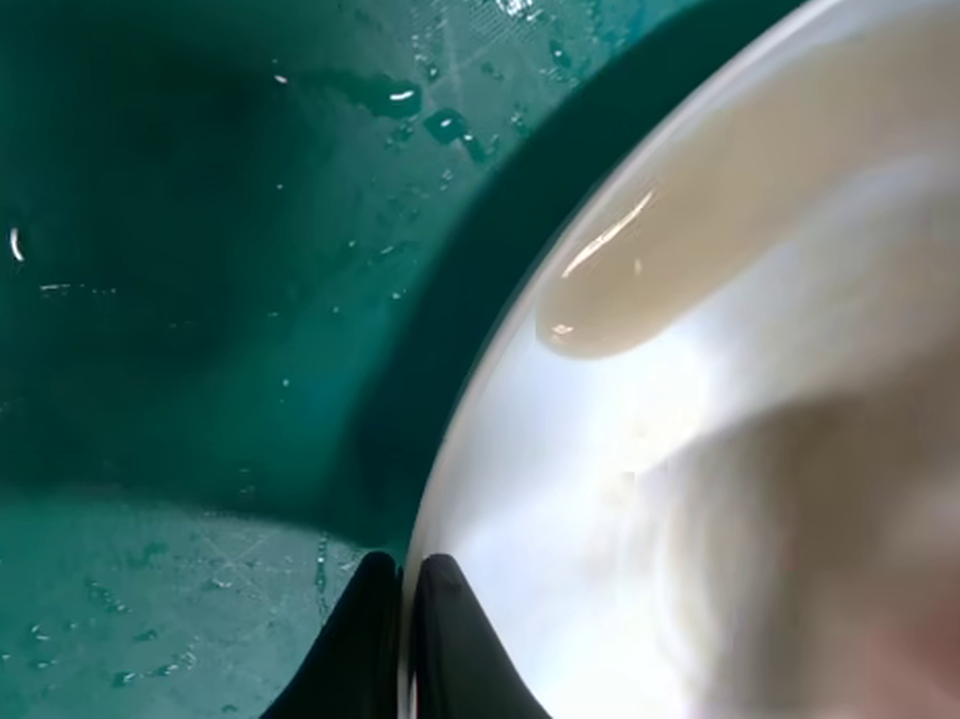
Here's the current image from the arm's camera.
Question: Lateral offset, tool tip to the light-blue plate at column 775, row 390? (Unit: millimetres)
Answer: Right by 60 mm

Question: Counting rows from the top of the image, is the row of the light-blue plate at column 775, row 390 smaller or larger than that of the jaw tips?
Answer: Smaller

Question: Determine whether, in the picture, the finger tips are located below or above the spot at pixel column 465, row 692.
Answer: Above

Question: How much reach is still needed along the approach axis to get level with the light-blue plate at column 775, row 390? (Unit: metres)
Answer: 0.023 m

